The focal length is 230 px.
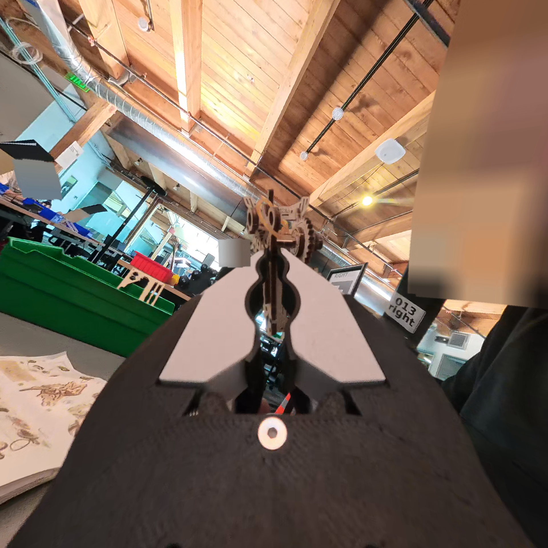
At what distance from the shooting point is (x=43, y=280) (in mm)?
354

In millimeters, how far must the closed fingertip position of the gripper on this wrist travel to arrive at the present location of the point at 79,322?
405

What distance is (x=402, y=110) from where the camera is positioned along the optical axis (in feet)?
7.974

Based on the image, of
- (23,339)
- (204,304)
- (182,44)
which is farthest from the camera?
(182,44)

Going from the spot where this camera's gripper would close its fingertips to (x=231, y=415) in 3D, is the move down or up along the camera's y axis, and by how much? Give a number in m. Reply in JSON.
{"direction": "down", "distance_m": 0.048}

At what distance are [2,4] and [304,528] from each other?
6441mm

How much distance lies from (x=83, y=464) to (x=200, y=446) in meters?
0.025

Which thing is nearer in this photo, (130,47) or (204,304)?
(204,304)

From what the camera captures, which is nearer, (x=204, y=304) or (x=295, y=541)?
(x=295, y=541)

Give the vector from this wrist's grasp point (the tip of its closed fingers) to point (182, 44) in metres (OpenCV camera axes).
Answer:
(-1.001, -2.507, 2.371)

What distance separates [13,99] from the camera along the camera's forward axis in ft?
15.337

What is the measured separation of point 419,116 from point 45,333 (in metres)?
2.930

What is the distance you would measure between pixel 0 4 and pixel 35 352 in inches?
242.73

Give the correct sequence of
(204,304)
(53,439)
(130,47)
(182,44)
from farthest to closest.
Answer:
(130,47), (182,44), (53,439), (204,304)

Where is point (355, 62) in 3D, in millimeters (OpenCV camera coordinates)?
(800, -2065, 2249)

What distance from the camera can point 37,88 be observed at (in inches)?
188.98

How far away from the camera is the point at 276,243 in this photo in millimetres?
137

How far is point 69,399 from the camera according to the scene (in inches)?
9.24

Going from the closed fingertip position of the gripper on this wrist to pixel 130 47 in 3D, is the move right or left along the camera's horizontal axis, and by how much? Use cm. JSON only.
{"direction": "left", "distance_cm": 211.7}

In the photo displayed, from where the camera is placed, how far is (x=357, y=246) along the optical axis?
4.444m

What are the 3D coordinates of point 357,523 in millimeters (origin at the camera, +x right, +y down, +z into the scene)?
(14, 41, 38)

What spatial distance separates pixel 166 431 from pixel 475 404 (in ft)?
1.084

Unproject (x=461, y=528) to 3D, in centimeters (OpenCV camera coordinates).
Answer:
(3.1, 4.2, 3.8)

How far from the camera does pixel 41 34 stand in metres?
3.490

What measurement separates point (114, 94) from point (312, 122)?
295.7 centimetres

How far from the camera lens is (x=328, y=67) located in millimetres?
2393

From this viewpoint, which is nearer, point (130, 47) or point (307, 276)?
point (307, 276)
